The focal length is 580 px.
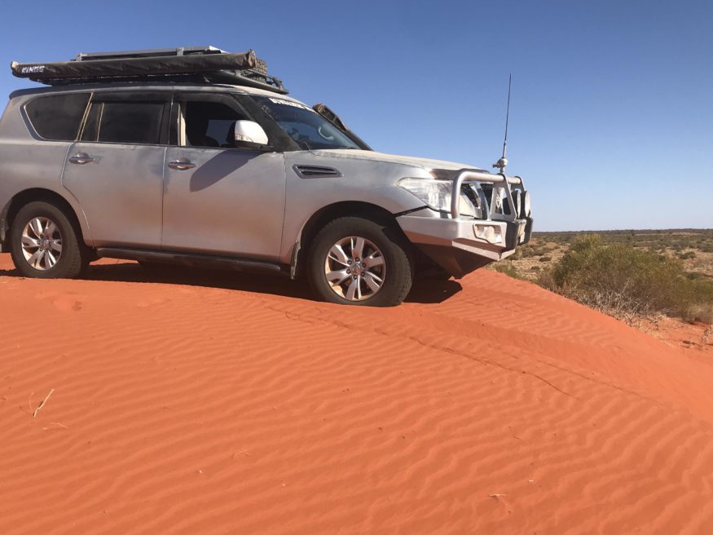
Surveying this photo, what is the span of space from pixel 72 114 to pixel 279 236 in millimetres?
2860

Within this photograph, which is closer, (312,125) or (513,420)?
(513,420)

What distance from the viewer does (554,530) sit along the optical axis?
250 centimetres

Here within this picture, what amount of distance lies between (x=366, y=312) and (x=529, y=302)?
116 inches

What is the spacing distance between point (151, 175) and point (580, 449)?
4.49 m

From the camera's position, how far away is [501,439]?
10.5 feet

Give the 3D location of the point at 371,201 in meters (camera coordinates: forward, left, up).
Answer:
(5.06, -0.13, 0.58)

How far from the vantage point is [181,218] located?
5617mm

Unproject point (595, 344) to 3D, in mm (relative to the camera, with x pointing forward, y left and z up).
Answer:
(5693, -2316, -746)

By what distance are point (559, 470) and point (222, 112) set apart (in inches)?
179

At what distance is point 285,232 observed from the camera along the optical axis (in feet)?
17.4

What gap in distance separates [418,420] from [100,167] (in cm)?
437

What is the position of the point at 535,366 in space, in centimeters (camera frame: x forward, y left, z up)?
(441, -135, -74)

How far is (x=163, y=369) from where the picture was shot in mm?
3679

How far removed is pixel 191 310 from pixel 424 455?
2620 mm

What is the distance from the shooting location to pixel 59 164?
605cm

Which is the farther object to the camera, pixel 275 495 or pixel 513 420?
pixel 513 420

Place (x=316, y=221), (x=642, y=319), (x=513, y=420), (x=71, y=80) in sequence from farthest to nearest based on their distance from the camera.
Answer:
(x=642, y=319) > (x=71, y=80) > (x=316, y=221) > (x=513, y=420)

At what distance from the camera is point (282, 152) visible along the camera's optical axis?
211 inches

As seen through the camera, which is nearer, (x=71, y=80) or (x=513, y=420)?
(x=513, y=420)

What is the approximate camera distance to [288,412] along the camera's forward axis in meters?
3.27

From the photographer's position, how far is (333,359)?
4069 millimetres

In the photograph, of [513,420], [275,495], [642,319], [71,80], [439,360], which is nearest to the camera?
[275,495]
